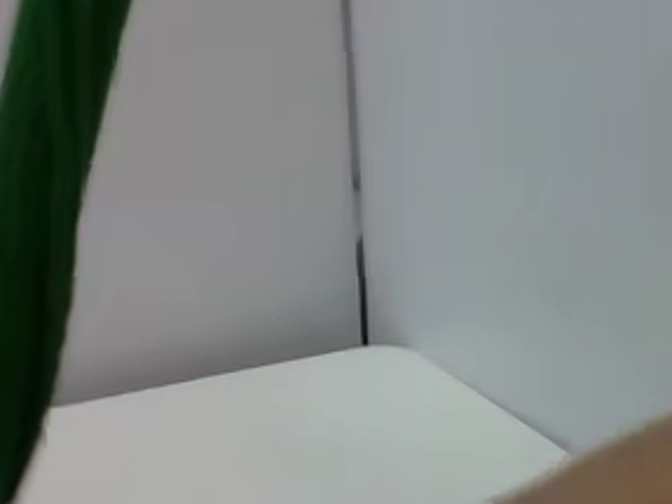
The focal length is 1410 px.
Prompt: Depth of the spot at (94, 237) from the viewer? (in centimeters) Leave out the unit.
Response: 77.7

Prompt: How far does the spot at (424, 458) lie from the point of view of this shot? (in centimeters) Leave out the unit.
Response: 67.5

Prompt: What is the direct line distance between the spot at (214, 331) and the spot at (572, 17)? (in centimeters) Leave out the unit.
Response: 30.9

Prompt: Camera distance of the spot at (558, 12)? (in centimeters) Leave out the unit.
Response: 61.4

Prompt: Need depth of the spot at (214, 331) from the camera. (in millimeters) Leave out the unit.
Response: 818

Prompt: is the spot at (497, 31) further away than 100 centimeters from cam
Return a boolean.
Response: False

